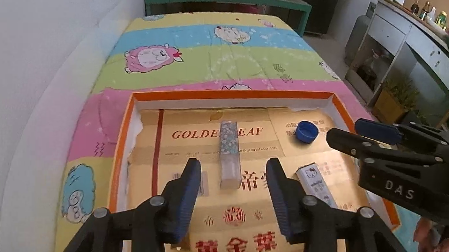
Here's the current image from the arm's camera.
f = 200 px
Input: Estimate the distance from the camera to the cartoon-sheep bedsheet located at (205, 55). Report lengths in mm. Answer in JSON.
Output: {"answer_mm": 371}
Input: To pick up the tall floral-patterned box located at (229, 154), how wide is it across? Report lengths in mm. Answer in JSON.
Output: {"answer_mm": 20}
Input: Which sits closer to the camera, the orange-rimmed tray or the blue bottle cap, in this frame? Answer in JSON.
Output: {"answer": "orange-rimmed tray"}
Input: Tell me the distance from the viewpoint to the tall floral-patterned box located at (229, 154). Report lengths in mm. Answer in JSON.
Output: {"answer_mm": 196}
Input: Is it the white cartoon-printed box located at (316, 184) or the green bench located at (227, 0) that's farther from the camera? Answer in JSON.
Output: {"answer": "green bench"}
